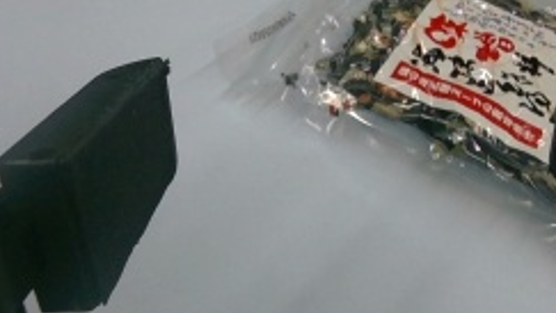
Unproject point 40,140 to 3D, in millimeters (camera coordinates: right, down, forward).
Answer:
(-33, -2, 73)

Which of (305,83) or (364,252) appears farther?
(305,83)

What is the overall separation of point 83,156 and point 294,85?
0.588 feet

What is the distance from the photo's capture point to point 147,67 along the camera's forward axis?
9.5cm

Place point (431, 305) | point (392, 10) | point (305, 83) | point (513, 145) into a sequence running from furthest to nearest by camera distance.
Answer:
point (392, 10) → point (305, 83) → point (513, 145) → point (431, 305)

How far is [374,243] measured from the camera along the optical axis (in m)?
0.21

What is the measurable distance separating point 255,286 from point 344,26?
0.15 metres

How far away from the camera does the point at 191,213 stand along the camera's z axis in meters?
0.21

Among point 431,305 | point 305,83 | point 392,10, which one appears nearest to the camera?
point 431,305

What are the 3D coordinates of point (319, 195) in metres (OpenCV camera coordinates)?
(0.019, 0.017, 0.222)

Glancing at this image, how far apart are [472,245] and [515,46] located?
0.395ft

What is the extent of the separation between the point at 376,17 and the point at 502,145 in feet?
0.34

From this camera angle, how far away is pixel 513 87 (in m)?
0.24

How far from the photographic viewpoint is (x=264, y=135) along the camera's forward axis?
0.24 metres

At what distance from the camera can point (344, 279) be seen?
20.0 cm

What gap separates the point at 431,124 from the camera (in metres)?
0.23

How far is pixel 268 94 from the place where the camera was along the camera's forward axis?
0.822 ft

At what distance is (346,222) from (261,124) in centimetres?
6.4

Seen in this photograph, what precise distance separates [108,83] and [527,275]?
186 millimetres

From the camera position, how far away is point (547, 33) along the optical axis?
268 millimetres

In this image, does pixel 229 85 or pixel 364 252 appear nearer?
pixel 364 252

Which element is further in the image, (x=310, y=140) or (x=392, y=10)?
(x=392, y=10)

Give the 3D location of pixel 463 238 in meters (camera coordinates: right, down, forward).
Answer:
(0.081, 0.036, 0.211)
